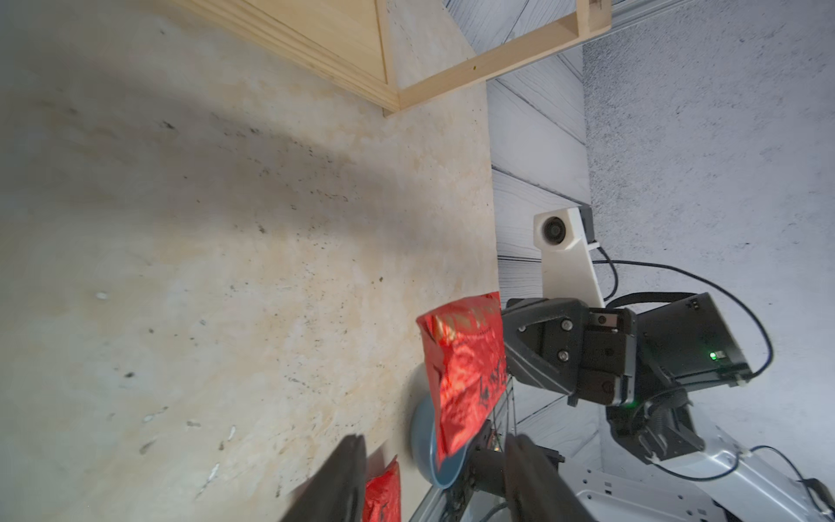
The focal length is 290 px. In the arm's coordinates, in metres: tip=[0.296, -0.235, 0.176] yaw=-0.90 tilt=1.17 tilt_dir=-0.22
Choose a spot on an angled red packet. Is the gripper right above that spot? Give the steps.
Angled red packet: at (462, 336)
Where the gripper would land: (187, 391)
Gap right in the image: about 0.028 m
Gap up in the image: about 0.030 m
Image right, in the arm's axes = (cos(yaw), sin(yaw)) = (cos(-0.90), sin(-0.90)) = (0.622, -0.783)
Image up, in the arm's axes = (-sin(yaw), cos(yaw)) = (0.783, 0.622)
Move = gap right * image right + gap up * image up = 0.028 * (0.622, -0.783) + 0.030 * (0.783, 0.622) = (0.041, -0.003) m
Target = tip + move = (0.296, -0.235) + (0.041, -0.003) = (0.337, -0.238) m
Length of the move = sqrt(0.041^2 + (-0.003)^2) = 0.041 m
Lined up (within 0.02 m)? 0.041 >= 0.02, so no
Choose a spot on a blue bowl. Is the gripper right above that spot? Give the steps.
Blue bowl: at (442, 477)
Where the gripper would land: (187, 391)
Gap right in the image: about 0.264 m
Gap up in the image: about -0.140 m
Image right, in the arm's axes = (cos(yaw), sin(yaw)) = (cos(-0.90), sin(-0.90)) = (0.622, -0.783)
Image up, in the arm's axes = (-sin(yaw), cos(yaw)) = (0.783, 0.622)
Move = gap right * image right + gap up * image up = 0.264 * (0.622, -0.783) + (-0.140) * (0.783, 0.622) = (0.055, -0.294) m
Target = tip + move = (0.296, -0.235) + (0.055, -0.294) = (0.351, -0.529) m
Length of the move = sqrt(0.055^2 + (-0.294)^2) = 0.299 m
Lined up (within 0.02 m)? 0.299 >= 0.02, so no
